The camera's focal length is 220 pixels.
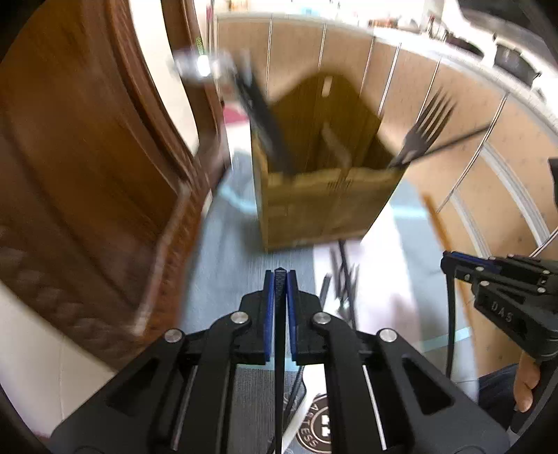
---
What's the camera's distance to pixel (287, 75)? Pixel (287, 75) sits about 51.8 inches away.
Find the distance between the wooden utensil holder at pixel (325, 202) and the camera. Looks like 7.8 inches.
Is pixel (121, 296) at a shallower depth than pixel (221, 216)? Yep
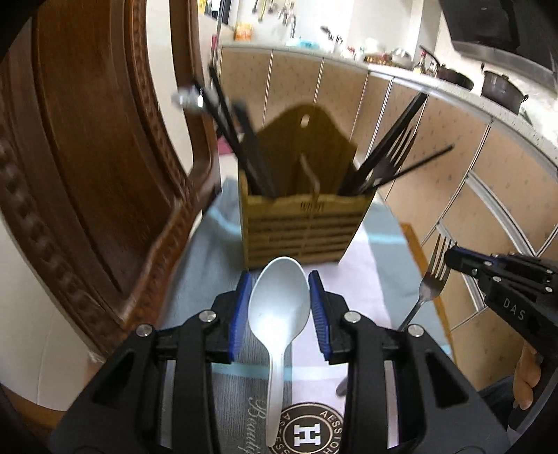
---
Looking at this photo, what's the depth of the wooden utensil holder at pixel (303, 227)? Around 9.0 inches.
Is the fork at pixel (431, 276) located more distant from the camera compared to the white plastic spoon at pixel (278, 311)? Yep
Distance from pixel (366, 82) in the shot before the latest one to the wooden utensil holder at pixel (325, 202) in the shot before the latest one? About 59.8 inches, straight-line.
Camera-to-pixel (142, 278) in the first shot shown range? Pixel (142, 278) in the first shot shown sits about 6.0 inches away.
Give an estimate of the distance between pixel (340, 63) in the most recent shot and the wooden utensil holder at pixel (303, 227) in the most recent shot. roughly 62.8 inches
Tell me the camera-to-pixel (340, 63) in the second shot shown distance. About 47.9 inches.
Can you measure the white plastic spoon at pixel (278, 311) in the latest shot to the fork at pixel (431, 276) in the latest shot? Straight line: 5.8 inches.
